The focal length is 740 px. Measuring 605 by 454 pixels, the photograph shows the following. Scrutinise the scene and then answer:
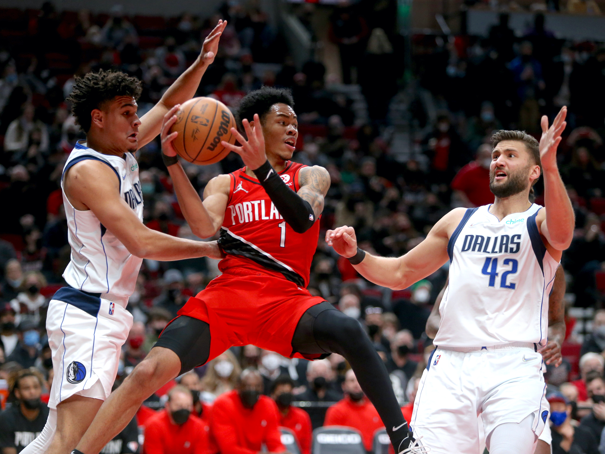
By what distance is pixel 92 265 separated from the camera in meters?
4.22

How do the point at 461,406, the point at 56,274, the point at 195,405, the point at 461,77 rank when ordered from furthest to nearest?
the point at 461,77 → the point at 56,274 → the point at 195,405 → the point at 461,406

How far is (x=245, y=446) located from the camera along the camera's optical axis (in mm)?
8569

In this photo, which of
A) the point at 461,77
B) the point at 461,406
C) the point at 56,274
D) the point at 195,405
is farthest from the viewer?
the point at 461,77

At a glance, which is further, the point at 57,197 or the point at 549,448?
the point at 57,197

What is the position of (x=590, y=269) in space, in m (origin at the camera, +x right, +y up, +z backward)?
(5.18, -0.76, -13.19)

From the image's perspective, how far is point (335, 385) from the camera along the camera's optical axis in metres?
10.0

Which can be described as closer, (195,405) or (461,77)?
(195,405)

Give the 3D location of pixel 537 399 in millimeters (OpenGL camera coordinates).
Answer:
(1269, -929, -3966)

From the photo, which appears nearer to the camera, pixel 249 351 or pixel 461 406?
pixel 461 406

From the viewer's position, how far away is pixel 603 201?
1563 centimetres

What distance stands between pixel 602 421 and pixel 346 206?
6093 millimetres

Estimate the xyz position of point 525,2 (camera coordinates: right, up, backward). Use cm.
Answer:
(638, 640, -2097)

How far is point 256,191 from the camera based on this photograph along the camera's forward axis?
4808 millimetres

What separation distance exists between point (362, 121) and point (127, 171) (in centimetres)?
1382

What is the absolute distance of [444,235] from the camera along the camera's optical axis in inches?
187

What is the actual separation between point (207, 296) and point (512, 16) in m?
17.9

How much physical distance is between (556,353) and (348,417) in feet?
15.6

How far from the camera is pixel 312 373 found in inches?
382

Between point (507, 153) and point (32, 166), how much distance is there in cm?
1064

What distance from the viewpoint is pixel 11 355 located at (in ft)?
30.8

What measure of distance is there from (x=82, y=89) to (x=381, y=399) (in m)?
2.54

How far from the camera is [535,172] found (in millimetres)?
4510
